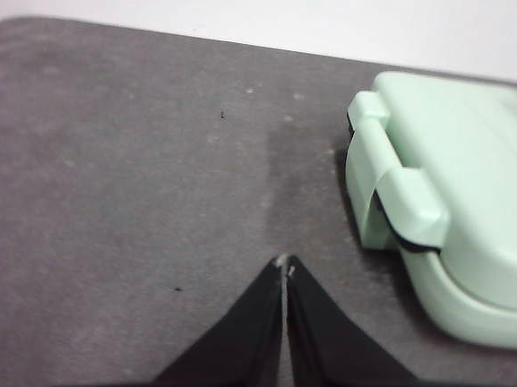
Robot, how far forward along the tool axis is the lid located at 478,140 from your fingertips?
0.172 m
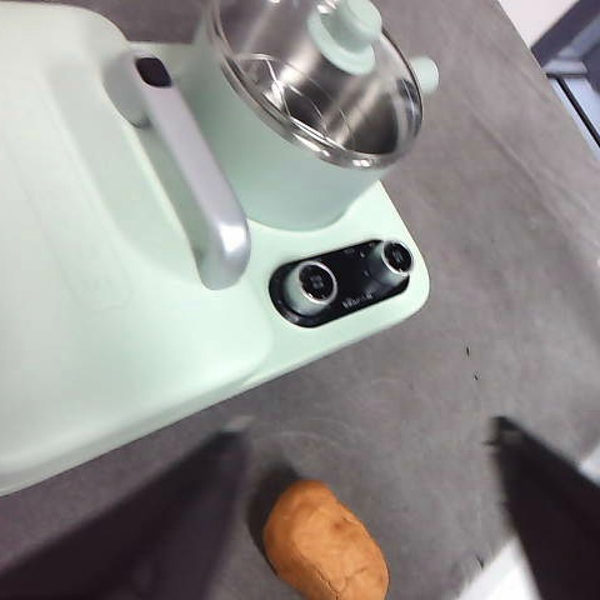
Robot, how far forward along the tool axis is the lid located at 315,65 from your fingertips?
0.290 m
